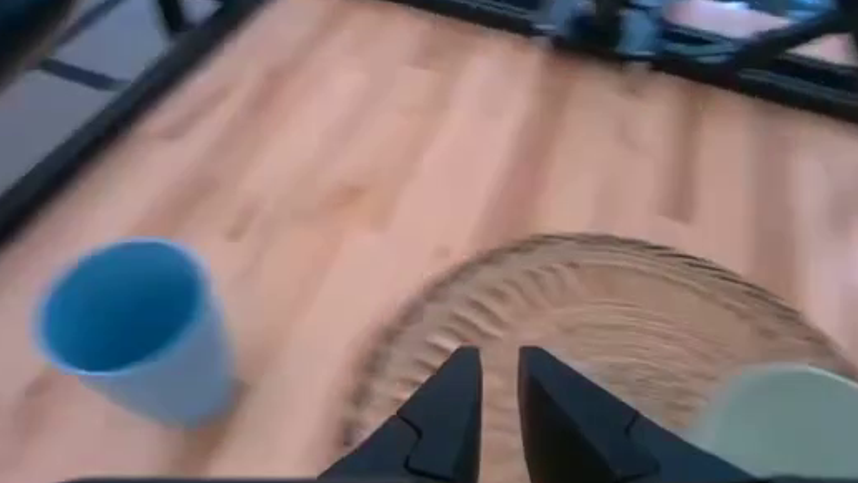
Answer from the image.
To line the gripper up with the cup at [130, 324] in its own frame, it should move 0.197 metres to the left and 0.073 metres down.
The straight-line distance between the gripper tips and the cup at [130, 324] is 0.278 metres.
